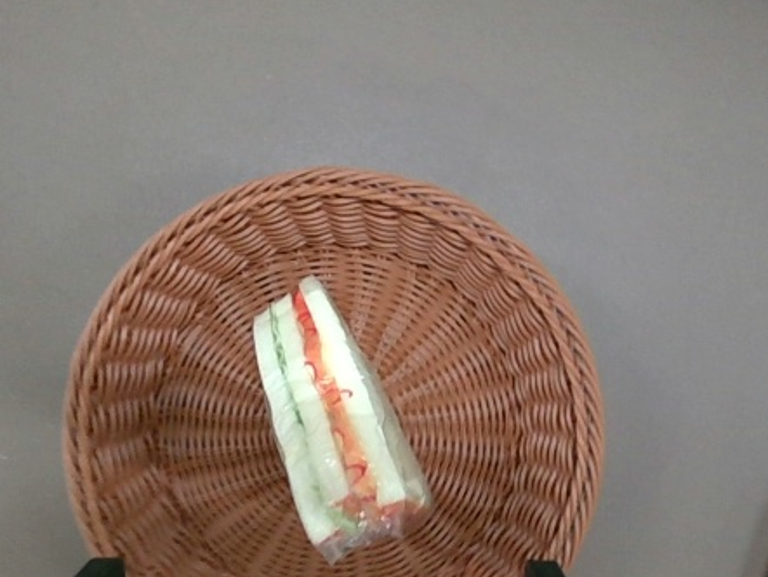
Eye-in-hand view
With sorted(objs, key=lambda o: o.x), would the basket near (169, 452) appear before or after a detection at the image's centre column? before
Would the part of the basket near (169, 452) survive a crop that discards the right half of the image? yes
